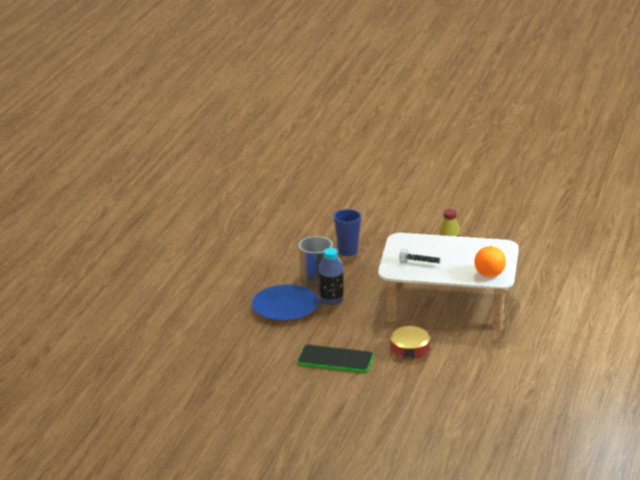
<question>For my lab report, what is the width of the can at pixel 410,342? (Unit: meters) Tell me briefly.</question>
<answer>Around 0.08 metres, I'd say.</answer>
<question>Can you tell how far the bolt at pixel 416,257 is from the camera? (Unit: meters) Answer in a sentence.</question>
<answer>Its depth is about 3.51 metres.</answer>
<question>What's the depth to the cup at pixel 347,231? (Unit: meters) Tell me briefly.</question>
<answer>Roughly 3.75 metres.</answer>
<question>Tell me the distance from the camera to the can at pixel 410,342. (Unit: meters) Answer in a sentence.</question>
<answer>It's roughly 3.39 metres from the lens.</answer>
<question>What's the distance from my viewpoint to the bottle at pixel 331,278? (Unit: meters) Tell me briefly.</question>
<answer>Around 3.56 metres.</answer>
